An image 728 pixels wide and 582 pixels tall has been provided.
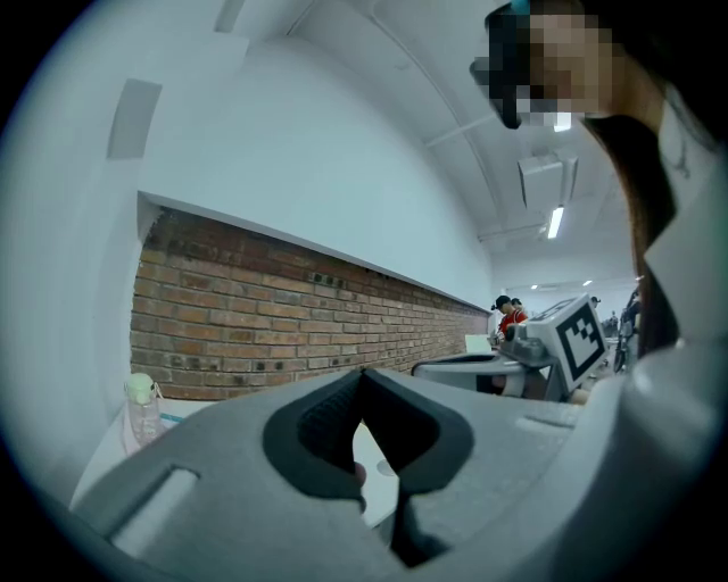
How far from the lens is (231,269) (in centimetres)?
56.2

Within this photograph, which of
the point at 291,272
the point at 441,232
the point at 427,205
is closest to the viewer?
the point at 291,272

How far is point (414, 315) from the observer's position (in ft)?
4.591

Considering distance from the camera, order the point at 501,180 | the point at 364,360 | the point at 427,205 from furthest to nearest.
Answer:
the point at 501,180 > the point at 427,205 > the point at 364,360

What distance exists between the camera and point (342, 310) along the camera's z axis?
91.0 cm

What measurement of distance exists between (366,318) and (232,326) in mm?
703

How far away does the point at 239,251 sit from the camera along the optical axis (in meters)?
0.584

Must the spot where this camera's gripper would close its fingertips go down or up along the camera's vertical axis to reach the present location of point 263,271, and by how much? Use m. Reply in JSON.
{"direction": "up", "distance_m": 0.126}

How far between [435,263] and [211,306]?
1.524m

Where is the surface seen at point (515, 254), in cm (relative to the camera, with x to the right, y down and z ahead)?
(392.9, -89.9, 354.3)

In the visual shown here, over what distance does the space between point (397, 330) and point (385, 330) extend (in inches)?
5.69

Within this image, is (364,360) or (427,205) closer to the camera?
(364,360)

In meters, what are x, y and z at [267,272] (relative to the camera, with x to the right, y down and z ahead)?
(-0.401, -0.069, 0.661)

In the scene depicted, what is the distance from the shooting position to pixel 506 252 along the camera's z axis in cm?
369.7

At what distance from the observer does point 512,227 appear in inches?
118.24

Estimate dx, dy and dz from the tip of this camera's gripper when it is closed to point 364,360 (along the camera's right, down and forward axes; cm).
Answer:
(-0.4, 38.4, 87.9)

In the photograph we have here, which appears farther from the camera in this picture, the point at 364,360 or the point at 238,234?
the point at 364,360

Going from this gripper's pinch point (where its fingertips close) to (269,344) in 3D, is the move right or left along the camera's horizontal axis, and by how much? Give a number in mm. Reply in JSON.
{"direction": "left", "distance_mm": 402}

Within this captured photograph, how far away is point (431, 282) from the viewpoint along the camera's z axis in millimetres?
1344

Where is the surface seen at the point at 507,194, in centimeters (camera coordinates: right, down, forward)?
(258.4, -168.9, 231.5)

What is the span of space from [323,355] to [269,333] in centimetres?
29.1

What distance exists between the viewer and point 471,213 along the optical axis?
2902 mm

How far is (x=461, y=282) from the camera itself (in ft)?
6.394

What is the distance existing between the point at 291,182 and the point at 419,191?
1.165 meters

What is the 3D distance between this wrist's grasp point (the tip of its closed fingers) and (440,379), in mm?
85

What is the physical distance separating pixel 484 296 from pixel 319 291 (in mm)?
3465

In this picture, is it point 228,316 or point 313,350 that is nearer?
point 228,316
